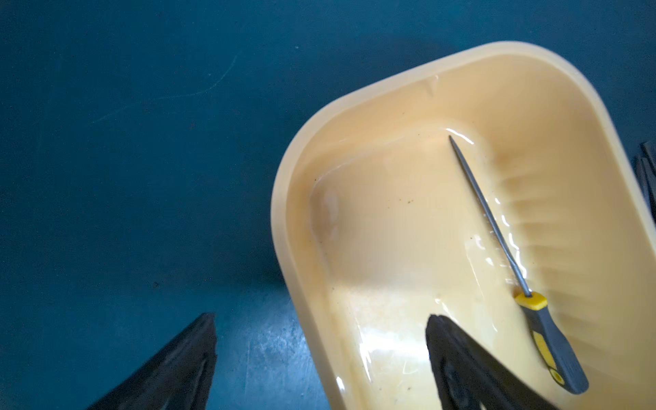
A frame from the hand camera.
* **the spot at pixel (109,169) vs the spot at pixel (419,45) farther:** The spot at pixel (419,45).
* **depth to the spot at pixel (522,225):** 6.4 in.
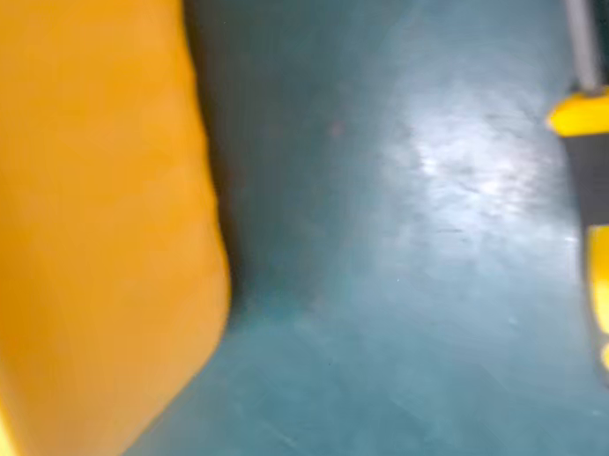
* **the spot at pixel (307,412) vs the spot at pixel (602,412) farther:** The spot at pixel (307,412).
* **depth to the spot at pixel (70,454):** 5.2 in.
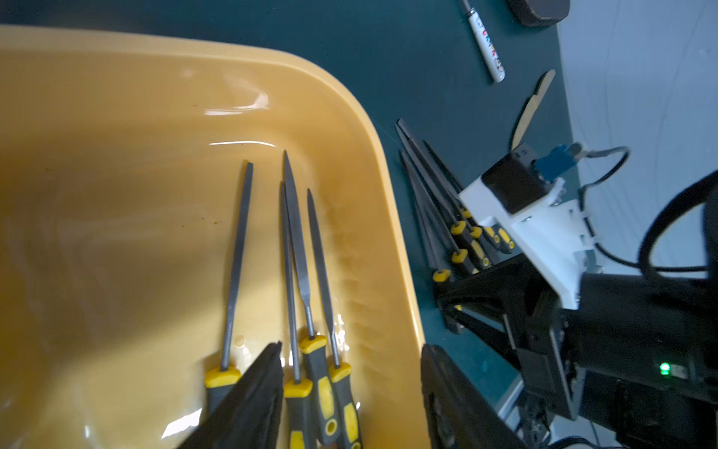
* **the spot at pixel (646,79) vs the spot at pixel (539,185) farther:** The spot at pixel (646,79).
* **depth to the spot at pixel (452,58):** 10.8 in.
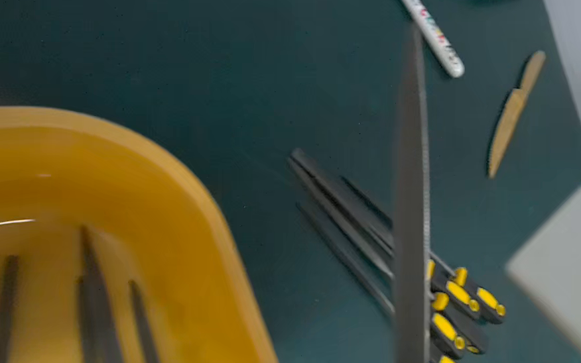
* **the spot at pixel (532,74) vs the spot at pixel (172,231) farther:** The spot at pixel (532,74).
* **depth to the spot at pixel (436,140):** 13.7 in.
